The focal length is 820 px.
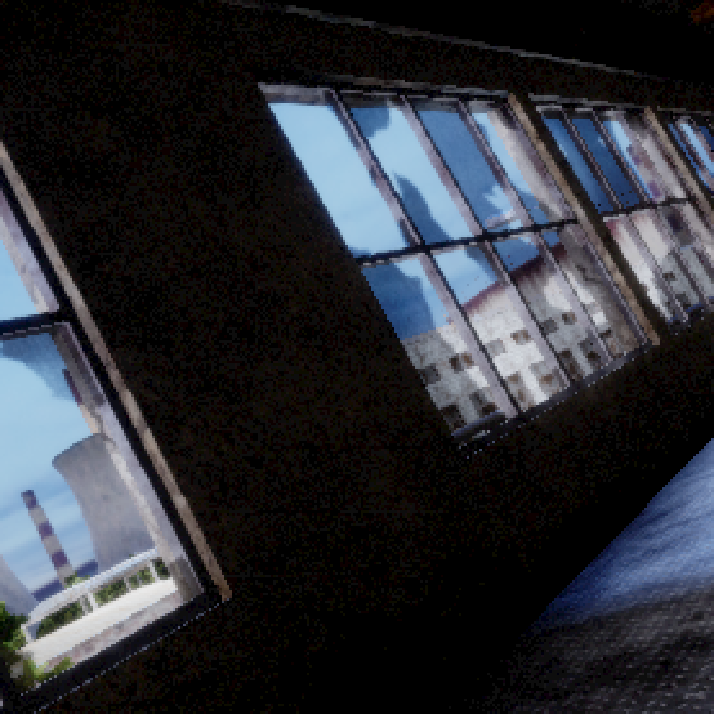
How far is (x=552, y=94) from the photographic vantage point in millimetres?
8968

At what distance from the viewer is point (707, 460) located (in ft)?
21.9

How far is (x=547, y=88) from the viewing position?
352 inches

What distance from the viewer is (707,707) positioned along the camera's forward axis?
258 cm

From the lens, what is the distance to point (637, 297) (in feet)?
26.0

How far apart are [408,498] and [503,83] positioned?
513 cm

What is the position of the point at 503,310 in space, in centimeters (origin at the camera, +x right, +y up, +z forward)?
(952, 275, 5907)

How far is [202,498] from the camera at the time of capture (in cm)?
322

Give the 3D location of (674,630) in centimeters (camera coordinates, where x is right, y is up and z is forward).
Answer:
(122, -110, 337)

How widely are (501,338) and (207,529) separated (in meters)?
55.2

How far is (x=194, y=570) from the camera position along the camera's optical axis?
3.11m

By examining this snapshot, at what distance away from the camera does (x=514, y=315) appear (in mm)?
60519

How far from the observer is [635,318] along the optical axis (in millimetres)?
7849

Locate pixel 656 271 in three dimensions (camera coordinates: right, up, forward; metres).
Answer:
(2.91, 0.78, 8.98)
